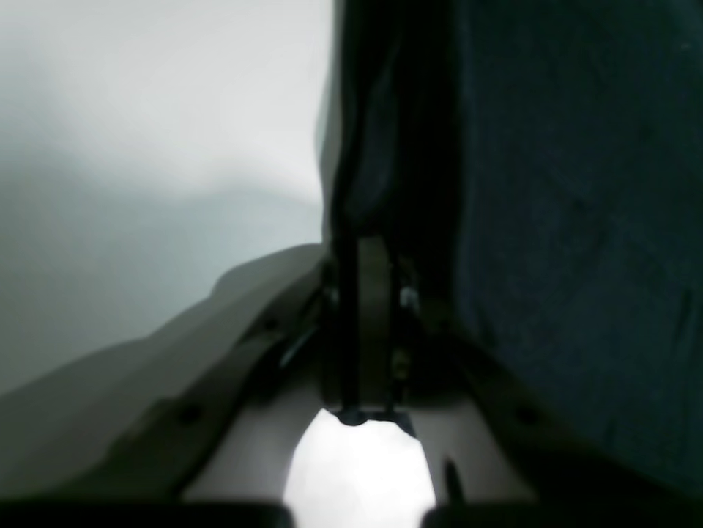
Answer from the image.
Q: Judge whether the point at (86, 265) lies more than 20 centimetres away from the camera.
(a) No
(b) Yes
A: (a)
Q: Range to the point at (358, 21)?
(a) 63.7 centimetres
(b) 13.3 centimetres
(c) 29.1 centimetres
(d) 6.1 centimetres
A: (b)
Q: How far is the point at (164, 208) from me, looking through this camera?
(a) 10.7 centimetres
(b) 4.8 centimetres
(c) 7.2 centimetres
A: (a)
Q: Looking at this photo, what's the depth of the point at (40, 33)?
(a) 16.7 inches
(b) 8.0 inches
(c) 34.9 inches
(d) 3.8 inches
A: (d)
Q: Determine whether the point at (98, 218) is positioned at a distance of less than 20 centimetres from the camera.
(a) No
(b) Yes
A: (b)
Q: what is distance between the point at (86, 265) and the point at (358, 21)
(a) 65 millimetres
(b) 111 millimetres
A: (b)
